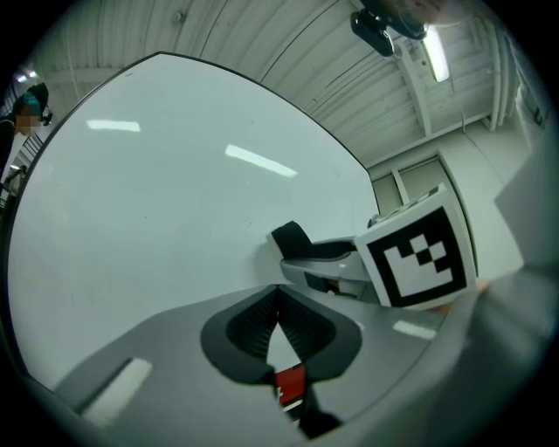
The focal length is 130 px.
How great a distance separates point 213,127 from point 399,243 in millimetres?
297

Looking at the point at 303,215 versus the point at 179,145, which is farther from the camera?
the point at 303,215

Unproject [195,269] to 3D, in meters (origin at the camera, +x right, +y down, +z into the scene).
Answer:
(-0.103, 0.057, 0.140)

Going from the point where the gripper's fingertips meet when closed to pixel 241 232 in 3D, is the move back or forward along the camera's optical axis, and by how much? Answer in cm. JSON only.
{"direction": "forward", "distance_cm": 7.7}

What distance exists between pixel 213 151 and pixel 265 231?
0.519ft

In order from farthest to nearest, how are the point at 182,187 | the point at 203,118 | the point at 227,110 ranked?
the point at 227,110 → the point at 203,118 → the point at 182,187

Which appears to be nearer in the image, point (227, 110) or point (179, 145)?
point (179, 145)

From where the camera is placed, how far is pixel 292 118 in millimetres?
344

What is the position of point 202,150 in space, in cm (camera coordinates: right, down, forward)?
(-12.2, -11.4, 17.5)

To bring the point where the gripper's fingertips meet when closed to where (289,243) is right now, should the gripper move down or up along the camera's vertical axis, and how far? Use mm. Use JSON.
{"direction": "up", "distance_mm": 24}

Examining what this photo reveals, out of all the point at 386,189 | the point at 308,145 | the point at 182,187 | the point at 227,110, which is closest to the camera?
the point at 182,187

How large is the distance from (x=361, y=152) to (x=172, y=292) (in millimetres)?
2211

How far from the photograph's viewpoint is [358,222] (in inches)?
16.19

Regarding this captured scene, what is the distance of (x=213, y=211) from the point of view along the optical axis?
6.67 inches

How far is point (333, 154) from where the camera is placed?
430 millimetres

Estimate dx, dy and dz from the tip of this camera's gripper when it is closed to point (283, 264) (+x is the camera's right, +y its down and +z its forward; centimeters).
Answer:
(-0.3, 0.1, 5.7)

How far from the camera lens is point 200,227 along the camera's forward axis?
155 millimetres

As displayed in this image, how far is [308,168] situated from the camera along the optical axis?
0.320m

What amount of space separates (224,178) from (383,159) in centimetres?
219.6

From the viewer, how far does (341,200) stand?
0.375m

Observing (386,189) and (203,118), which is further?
(386,189)

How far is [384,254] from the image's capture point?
6.8 cm

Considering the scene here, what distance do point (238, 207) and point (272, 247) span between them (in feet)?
0.270

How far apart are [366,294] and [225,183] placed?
0.218 meters

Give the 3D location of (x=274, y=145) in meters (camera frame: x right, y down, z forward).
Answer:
(-0.011, -0.173, 0.270)

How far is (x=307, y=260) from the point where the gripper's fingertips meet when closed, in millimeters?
50

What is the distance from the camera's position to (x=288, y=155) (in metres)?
0.288
